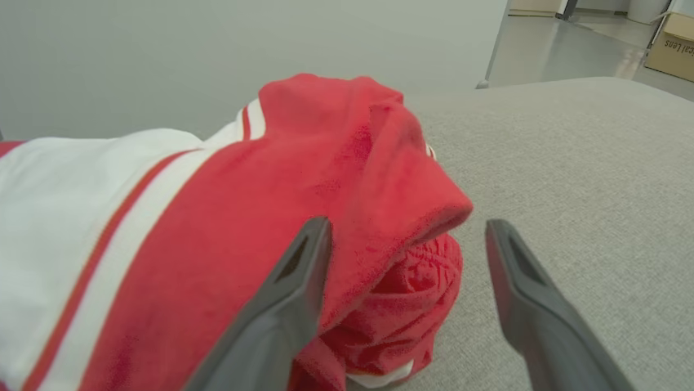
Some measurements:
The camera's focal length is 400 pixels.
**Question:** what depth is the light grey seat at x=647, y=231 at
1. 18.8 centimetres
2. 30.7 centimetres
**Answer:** 2. 30.7 centimetres

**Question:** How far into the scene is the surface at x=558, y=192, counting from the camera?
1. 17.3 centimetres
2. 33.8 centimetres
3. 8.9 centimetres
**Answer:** 2. 33.8 centimetres

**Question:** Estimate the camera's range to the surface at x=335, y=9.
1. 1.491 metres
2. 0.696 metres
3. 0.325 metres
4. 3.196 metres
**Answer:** 2. 0.696 metres

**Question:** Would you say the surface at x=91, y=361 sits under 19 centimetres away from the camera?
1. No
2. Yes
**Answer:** 2. Yes

